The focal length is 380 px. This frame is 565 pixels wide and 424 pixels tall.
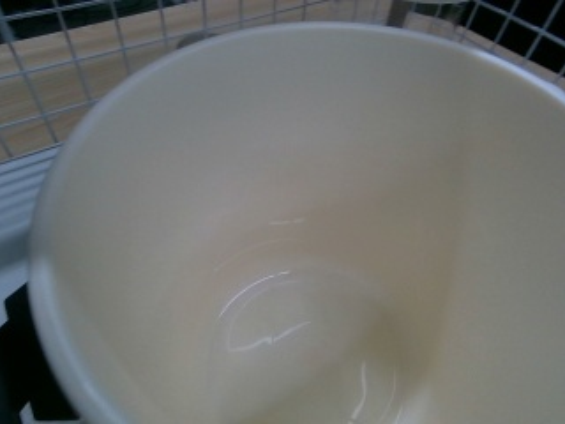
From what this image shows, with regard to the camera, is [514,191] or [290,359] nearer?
[514,191]

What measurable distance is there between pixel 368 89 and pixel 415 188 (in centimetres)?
3.1

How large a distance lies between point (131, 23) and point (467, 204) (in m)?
0.35

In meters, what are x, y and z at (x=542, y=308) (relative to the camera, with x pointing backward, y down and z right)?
(-0.085, 0.021, 0.057)

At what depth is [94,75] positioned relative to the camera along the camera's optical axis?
0.29 meters

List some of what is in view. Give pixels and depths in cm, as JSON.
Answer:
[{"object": "cup", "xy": [361, 230], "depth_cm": 12.8}]

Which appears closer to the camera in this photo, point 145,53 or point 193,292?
point 193,292

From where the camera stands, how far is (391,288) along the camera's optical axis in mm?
127

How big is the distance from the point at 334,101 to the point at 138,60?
259 millimetres

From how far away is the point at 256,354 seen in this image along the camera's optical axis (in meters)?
0.11

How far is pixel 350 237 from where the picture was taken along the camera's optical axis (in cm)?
13.1

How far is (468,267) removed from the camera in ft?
0.33

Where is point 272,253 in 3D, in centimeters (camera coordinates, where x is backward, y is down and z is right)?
(-13.4, 1.4, -0.4)

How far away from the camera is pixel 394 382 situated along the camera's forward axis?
4.34 inches

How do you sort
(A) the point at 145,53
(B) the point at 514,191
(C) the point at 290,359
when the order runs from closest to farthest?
(B) the point at 514,191 → (C) the point at 290,359 → (A) the point at 145,53

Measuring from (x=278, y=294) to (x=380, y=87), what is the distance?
73 millimetres

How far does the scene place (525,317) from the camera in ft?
0.29

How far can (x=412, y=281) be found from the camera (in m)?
0.12
